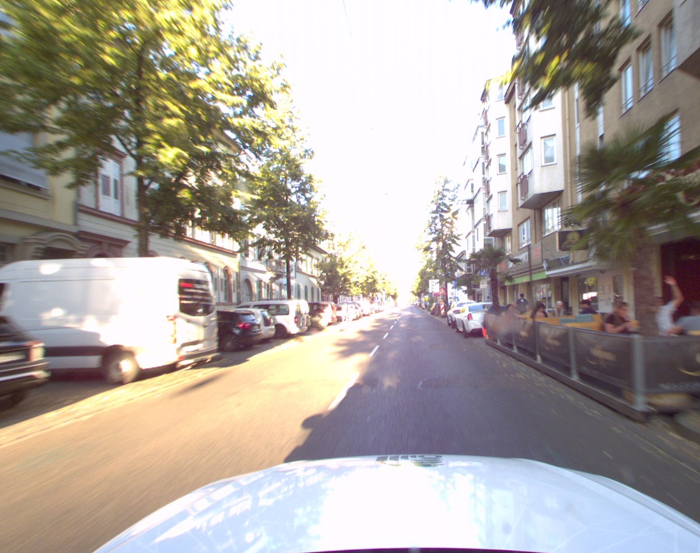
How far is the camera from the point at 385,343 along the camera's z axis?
50.2 feet

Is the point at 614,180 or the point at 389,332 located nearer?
the point at 614,180

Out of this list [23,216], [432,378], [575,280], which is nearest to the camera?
[432,378]

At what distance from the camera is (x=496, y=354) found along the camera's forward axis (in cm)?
1108

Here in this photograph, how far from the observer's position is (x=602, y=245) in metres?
5.20

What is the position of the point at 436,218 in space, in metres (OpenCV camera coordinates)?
(8.54, -5.43, 38.84)

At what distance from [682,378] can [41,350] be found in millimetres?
9336

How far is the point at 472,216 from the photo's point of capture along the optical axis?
1649 inches

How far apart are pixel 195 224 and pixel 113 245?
4375mm

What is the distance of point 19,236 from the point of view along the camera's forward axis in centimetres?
1442

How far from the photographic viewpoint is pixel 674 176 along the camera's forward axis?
4.80 metres

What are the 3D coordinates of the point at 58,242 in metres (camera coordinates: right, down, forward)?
(-9.70, -1.07, 15.35)

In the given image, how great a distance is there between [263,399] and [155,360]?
10.6ft

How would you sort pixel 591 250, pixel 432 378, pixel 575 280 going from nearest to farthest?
1. pixel 591 250
2. pixel 432 378
3. pixel 575 280

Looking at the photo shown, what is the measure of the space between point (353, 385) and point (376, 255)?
46.2 metres

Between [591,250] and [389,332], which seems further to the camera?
[389,332]

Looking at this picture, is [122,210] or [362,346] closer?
[362,346]

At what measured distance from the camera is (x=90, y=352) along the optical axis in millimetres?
9022

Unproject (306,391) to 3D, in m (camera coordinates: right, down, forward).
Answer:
(-0.72, 2.02, 7.28)

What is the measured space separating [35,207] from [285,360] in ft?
33.3

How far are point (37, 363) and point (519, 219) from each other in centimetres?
2586

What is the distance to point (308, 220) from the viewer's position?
79.4 ft

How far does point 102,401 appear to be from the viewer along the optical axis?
7569 mm
